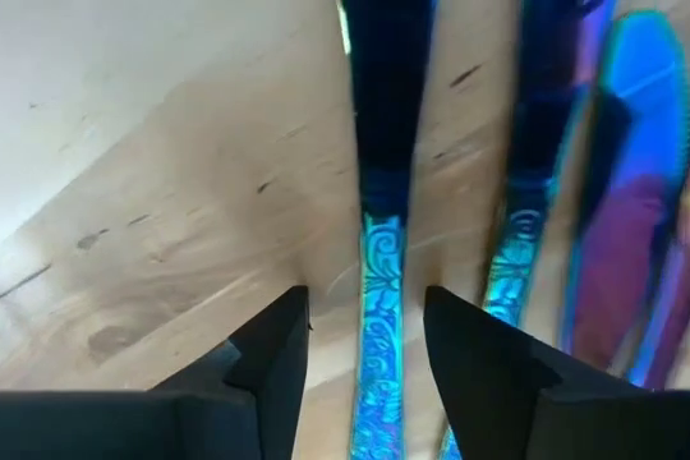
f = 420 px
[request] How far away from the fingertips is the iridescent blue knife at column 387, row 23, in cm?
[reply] 6.7 centimeters
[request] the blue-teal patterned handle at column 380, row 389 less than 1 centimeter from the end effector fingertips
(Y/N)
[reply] N
